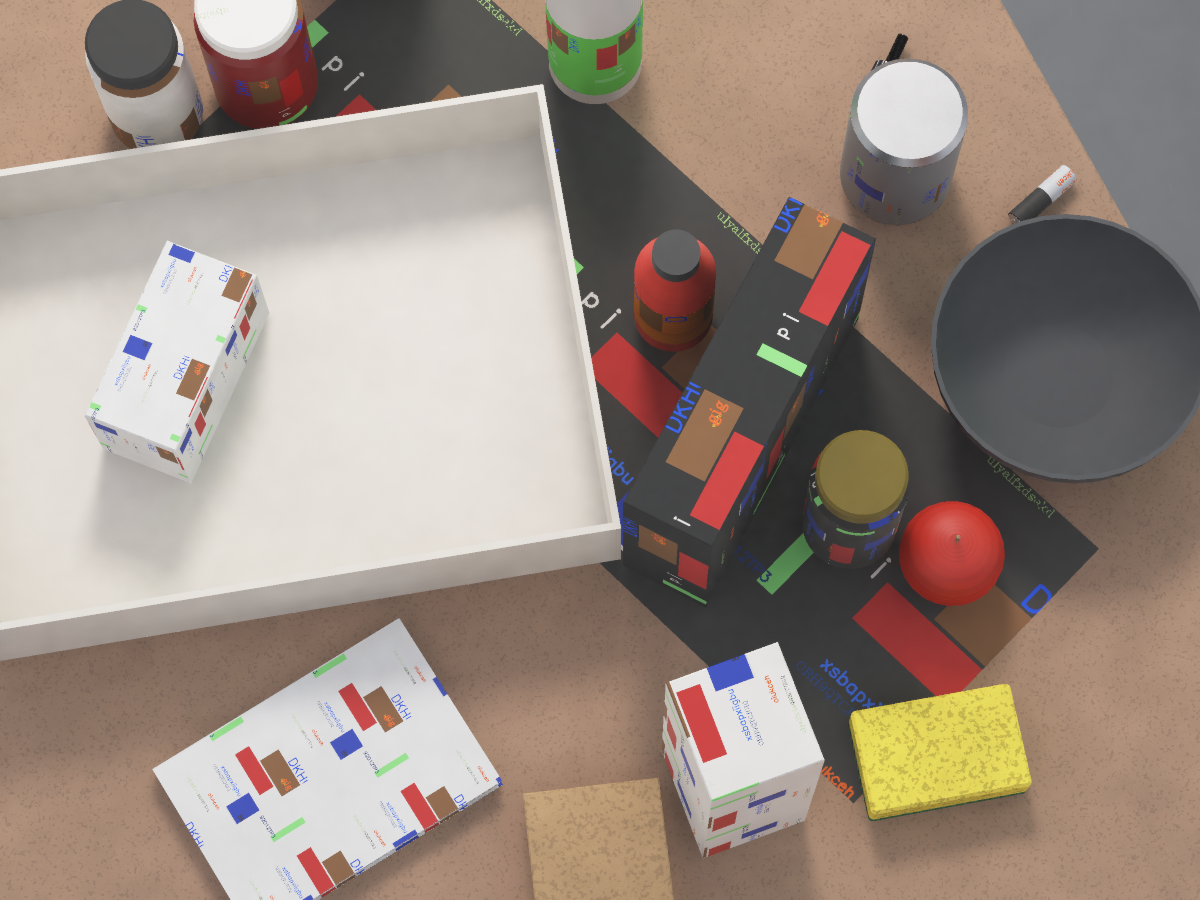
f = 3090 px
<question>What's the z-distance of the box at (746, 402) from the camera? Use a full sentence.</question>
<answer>The box at (746, 402) lies at roughly 1.85 m from the camera.</answer>
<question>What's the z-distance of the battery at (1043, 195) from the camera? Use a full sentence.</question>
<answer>The battery at (1043, 195) lies at roughly 2.03 m from the camera.</answer>
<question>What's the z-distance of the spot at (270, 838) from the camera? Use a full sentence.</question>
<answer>The spot at (270, 838) lies at roughly 1.91 m from the camera.</answer>
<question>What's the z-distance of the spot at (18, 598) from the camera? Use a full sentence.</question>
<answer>The spot at (18, 598) lies at roughly 1.97 m from the camera.</answer>
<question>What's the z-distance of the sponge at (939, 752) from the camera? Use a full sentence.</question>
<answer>The sponge at (939, 752) lies at roughly 1.91 m from the camera.</answer>
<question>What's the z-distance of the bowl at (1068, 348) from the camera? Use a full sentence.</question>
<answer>The bowl at (1068, 348) lies at roughly 2.01 m from the camera.</answer>
